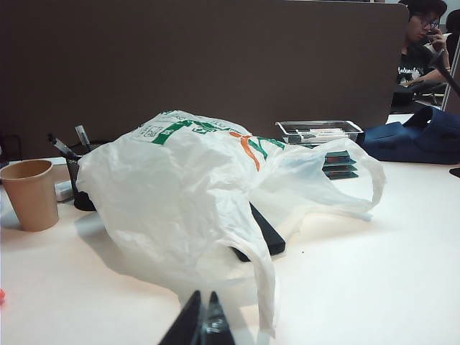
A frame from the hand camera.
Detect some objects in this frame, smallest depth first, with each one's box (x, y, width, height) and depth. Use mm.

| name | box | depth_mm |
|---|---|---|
| white plastic bag | [77, 111, 308, 223] | 382 |
| brown paper cup | [0, 160, 58, 71] | 465 |
| pen | [47, 133, 33, 27] | 543 |
| black mesh pen holder | [65, 140, 44, 71] | 564 |
| pen | [75, 125, 16, 27] | 588 |
| white eraser | [55, 180, 18, 21] | 599 |
| teal packet | [324, 171, 35, 9] | 685 |
| teal packet | [323, 165, 34, 7] | 690 |
| teal packet | [325, 150, 26, 14] | 691 |
| blue fabric bag | [357, 106, 103, 58] | 736 |
| clear plastic tray | [275, 121, 88, 25] | 742 |

